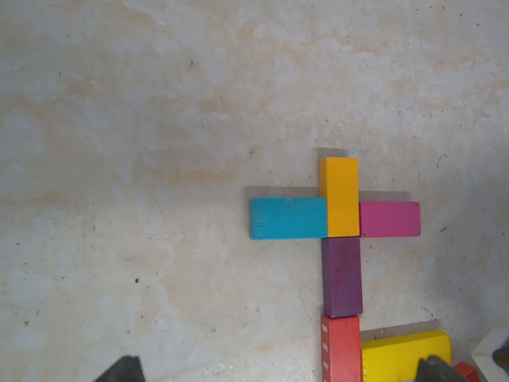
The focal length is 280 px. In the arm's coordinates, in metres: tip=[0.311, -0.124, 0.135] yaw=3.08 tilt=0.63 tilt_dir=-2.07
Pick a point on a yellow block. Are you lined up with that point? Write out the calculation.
Yellow block: pixel (392, 355)
Spot straight below the gripper: (220, 289)
Offset right in the picture ~ 0.139 m
Offset up in the picture ~ -0.054 m
Picture right, in the arm's axes = (cos(yaw), sin(yaw)) = (cos(3.08), sin(3.08)) = (-0.998, 0.062)
Picture up, in the arm's axes = (-sin(yaw), cos(yaw)) = (-0.062, -0.998)
Move = offset right * picture right + offset up * picture up = 0.139 * (-0.998, 0.062) + (-0.054) * (-0.062, -0.998) = (-0.135, 0.063) m
New position = tip + move = (0.311, -0.124) + (-0.135, 0.063) = (0.176, -0.061) m
Distance to move = sqrt((-0.135)**2 + 0.063**2) = 0.149 m
Lined up (within 0.02 m)? 0.149 >= 0.02, so no
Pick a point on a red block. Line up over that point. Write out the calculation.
Red block: pixel (339, 329)
Spot straight below the gripper: (220, 289)
Offset right in the picture ~ 0.090 m
Offset up in the picture ~ -0.031 m
Picture right, in the arm's axes = (cos(yaw), sin(yaw)) = (cos(3.08), sin(3.08)) = (-0.998, 0.062)
Picture up, in the arm's axes = (-sin(yaw), cos(yaw)) = (-0.062, -0.998)
Move = offset right * picture right + offset up * picture up = 0.090 * (-0.998, 0.062) + (-0.031) * (-0.062, -0.998) = (-0.088, 0.037) m
New position = tip + move = (0.311, -0.124) + (-0.088, 0.037) = (0.223, -0.087) m
Distance to move = sqrt((-0.088)**2 + 0.037**2) = 0.095 m
Lined up before moving (within 0.02 m)? 0.095 >= 0.02, so no
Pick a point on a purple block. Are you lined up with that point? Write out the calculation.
Purple block: pixel (339, 249)
Spot straight below the gripper: (220, 289)
Offset right in the picture ~ 0.091 m
Offset up in the picture ~ 0.027 m
Picture right, in the arm's axes = (cos(yaw), sin(yaw)) = (cos(3.08), sin(3.08)) = (-0.998, 0.062)
Picture up, in the arm's axes = (-sin(yaw), cos(yaw)) = (-0.062, -0.998)
Move = offset right * picture right + offset up * picture up = 0.091 * (-0.998, 0.062) + 0.027 * (-0.062, -0.998) = (-0.092, -0.021) m
New position = tip + move = (0.311, -0.124) + (-0.092, -0.021) = (0.219, -0.145) m
Distance to move = sqrt((-0.092)**2 + (-0.021)**2) = 0.094 m
Lined up (within 0.02 m)? 0.094 >= 0.02, so no
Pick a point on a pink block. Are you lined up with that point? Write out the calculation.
Pink block: pixel (390, 219)
Spot straight below the gripper: (220, 289)
Offset right in the picture ~ 0.138 m
Offset up in the picture ~ 0.050 m
Picture right, in the arm's axes = (cos(yaw), sin(yaw)) = (cos(3.08), sin(3.08)) = (-0.998, 0.062)
Picture up, in the arm's axes = (-sin(yaw), cos(yaw)) = (-0.062, -0.998)
Move = offset right * picture right + offset up * picture up = 0.138 * (-0.998, 0.062) + 0.050 * (-0.062, -0.998) = (-0.141, -0.041) m
New position = tip + move = (0.311, -0.124) + (-0.141, -0.041) = (0.170, -0.165) m
Distance to move = sqrt((-0.141)**2 + (-0.041)**2) = 0.147 m
Lined up (within 0.02 m)? 0.147 >= 0.02, so no
